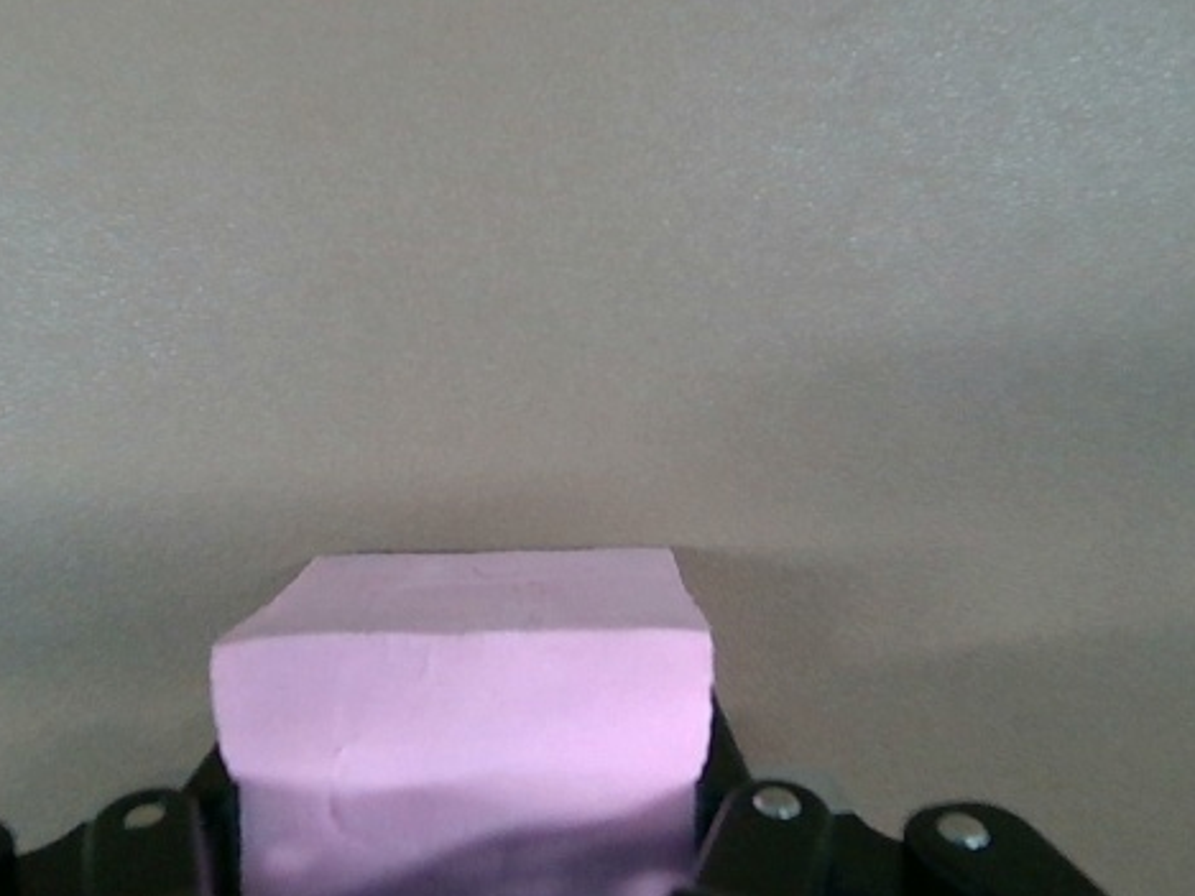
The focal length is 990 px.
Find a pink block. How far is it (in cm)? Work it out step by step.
Position in the image: (463, 736)
Opposite edges: (223, 750), (706, 750)
Size in the image = 706 − 223 = 483 px
Actual size ≈ 5.9 cm
Depth = focal length × actual size ÷ size in the image = 990 × 5.9 ÷ 483 = 12.1 cm
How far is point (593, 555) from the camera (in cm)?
17.1
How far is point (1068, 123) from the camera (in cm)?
17.7
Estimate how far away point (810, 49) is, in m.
0.179
